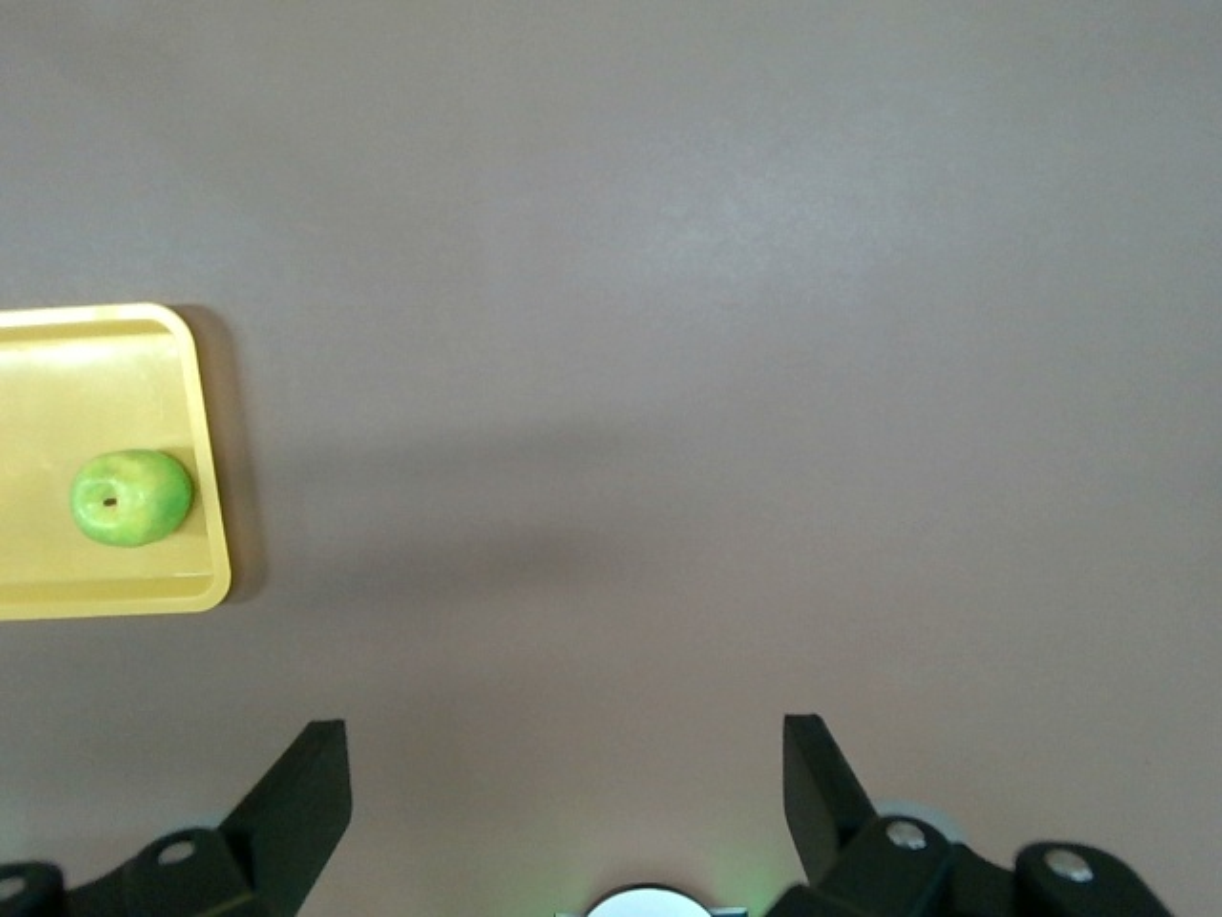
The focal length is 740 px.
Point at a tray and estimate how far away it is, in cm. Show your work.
Position in the image: (100, 381)
Edge pixels: (103, 307), (116, 614)
Span in pixels = sqrt((116 - 103)**2 + (614 - 307)**2) = 307 px
Physical span ~ 26.6 cm
Distance = focal length * physical span / span in pixels = 740 * 26.6 / 307 = 64.1 cm
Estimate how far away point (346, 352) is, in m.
0.620
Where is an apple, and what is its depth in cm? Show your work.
Position in the image: (134, 495)
Edge pixels: (132, 449), (132, 545)
Span in pixels = 545 - 449 = 96 px
Physical span ~ 7.7 cm
Distance = focal length * physical span / span in pixels = 740 * 7.7 / 96 = 59.4 cm
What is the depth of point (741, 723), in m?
0.671
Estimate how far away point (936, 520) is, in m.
0.628
